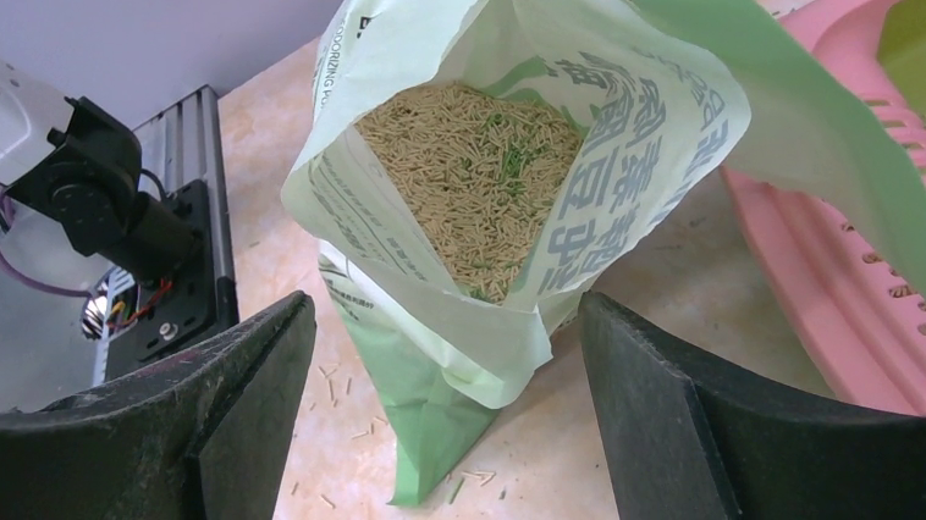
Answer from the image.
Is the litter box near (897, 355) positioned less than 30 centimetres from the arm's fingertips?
yep
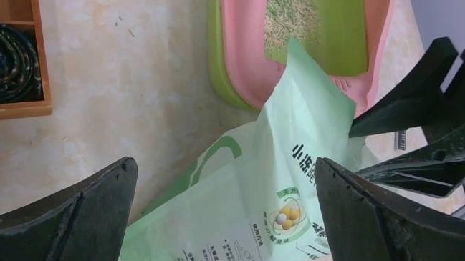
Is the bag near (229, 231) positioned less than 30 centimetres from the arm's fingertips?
yep
